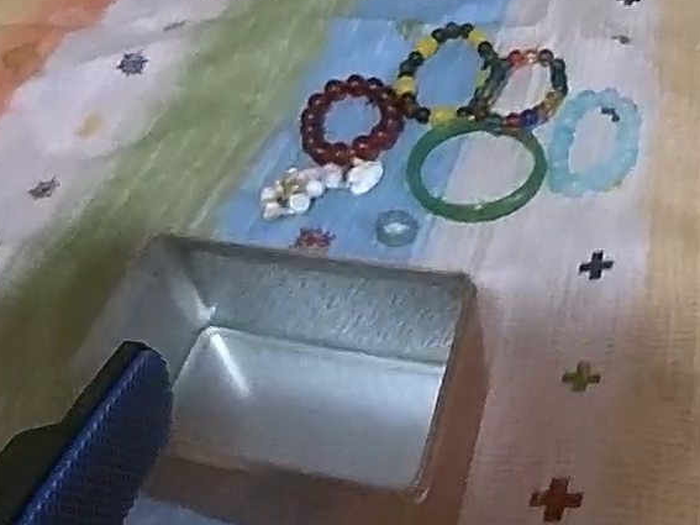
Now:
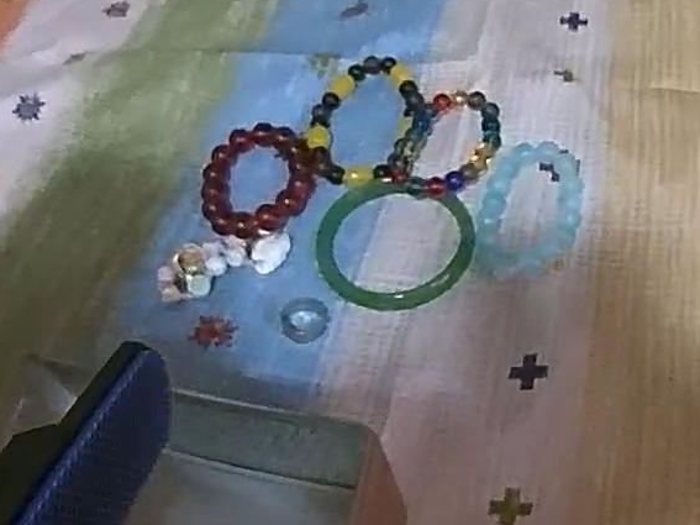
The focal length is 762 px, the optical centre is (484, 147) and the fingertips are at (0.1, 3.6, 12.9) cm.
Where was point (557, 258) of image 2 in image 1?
[618, 179]
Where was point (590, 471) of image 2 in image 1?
[651, 349]
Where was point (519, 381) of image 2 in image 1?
[588, 273]
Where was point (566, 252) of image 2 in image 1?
[626, 175]
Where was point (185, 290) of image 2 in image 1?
[287, 207]
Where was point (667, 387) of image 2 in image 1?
out of view
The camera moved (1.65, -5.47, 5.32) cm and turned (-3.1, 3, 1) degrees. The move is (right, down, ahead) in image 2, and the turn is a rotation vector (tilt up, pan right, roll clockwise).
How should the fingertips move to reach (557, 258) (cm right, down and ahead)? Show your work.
Same point in image 1: (618, 179)
Lens distortion: small
Without the rotation = (618, 179) rotated by (3.1, -3, -1) degrees = (577, 136)
Shift in y = 136 - 258 = -122 px
Pixels from centre = 136 - 147 = -11 px
Depth = (focal length * move down - pixels from centre * move ahead) / shift = (762 * (-5.47) - (-11) * 5.32) / (-122) = (-4168.14 - (-58.52)) / (-122) = -4109.62 / (-122) = 33.7 cm
Right of the camera = (x - centre x) * depth / focal length = (557 - 484) * 33.7 / 762 = 3.2 cm
Down from the camera = (y - centre y) * depth / focal length = (258 - 147) * 33.7 / 762 = 4.9 cm
From the fingertips = (right, down, depth) - fingertips = (3.2, 4.9, 33.7) - (0.1, 3.6, 12.9) = (3.1, 1.3, 20.8) cm
Between the fingers? no
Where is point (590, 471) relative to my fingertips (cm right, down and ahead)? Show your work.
Same point in image 1: (651, 349)
Lens distortion: too large to triangulate
Depth by eye ≈ 26.6 cm
Right of the camera ≈ 4.0 cm
Down from the camera ≈ 12.2 cm
From the fingertips = (right, down, depth) - fingertips = (4.0, 12.2, 26.6) - (0.1, 3.6, 12.9) = (3.9, 8.6, 13.7) cm
Between the fingers? no
